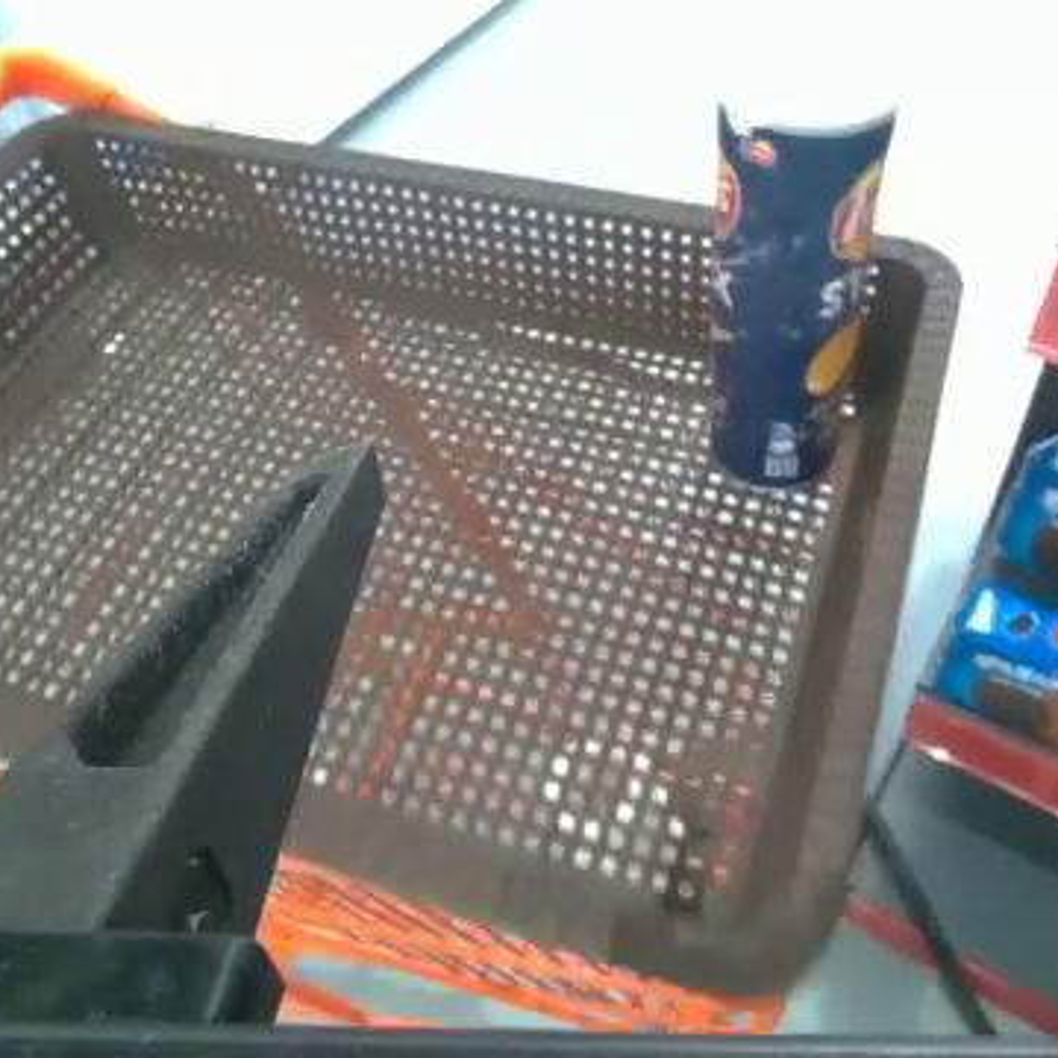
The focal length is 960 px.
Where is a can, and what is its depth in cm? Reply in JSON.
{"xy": [789, 295], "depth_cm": 37.8}
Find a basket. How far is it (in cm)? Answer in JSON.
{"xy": [180, 442], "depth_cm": 51.5}
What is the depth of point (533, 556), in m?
0.468
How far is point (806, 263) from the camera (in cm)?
36.6
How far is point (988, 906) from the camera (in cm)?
104.6
